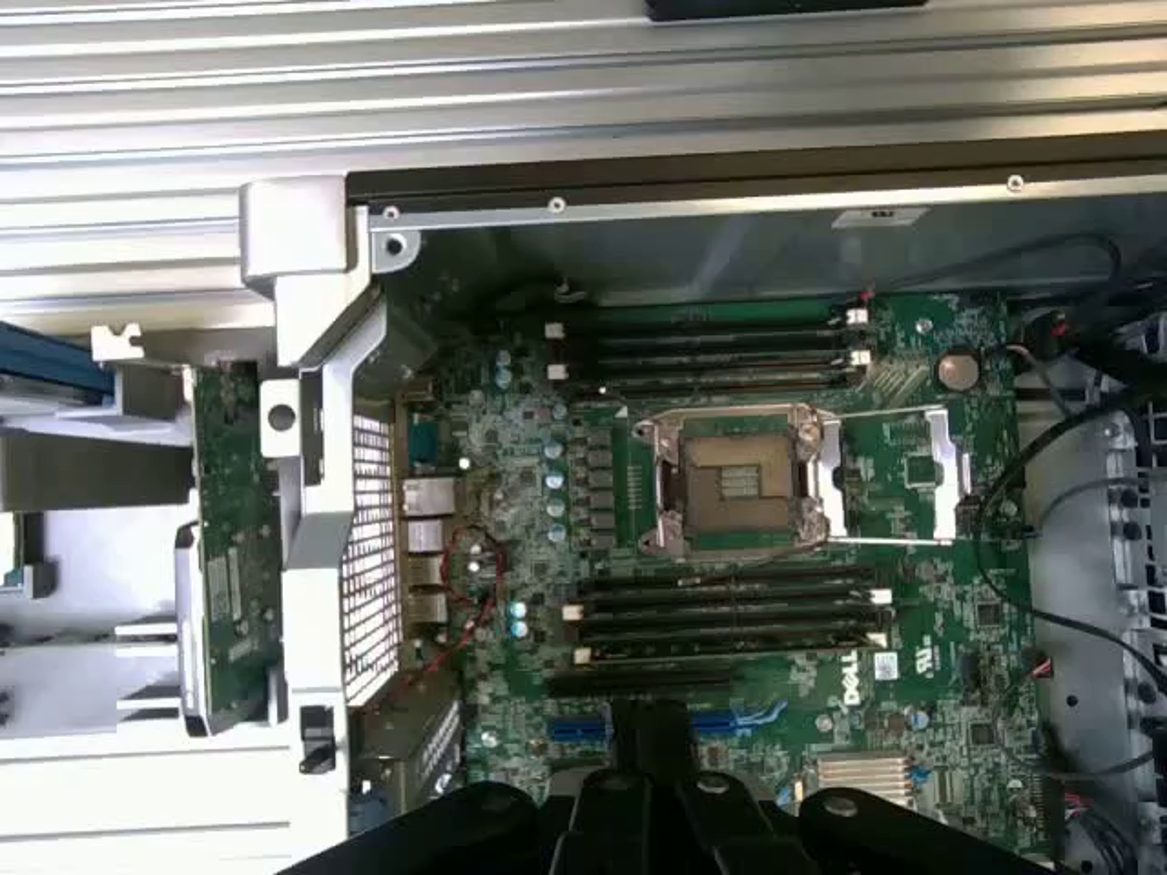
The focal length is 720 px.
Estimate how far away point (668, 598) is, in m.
0.35
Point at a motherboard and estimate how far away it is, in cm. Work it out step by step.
Pixel: (706, 505)
Opposite edges: (412, 591), (976, 574)
Size in pixels = √((976 − 412)² + (591 − 574)²) = 564 px
True size ≈ 27.7 cm
Depth = focal length × true size ÷ size in pixels = 720 × 27.7 ÷ 564 = 35.4 cm
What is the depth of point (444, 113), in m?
0.39
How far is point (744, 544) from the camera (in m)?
0.35
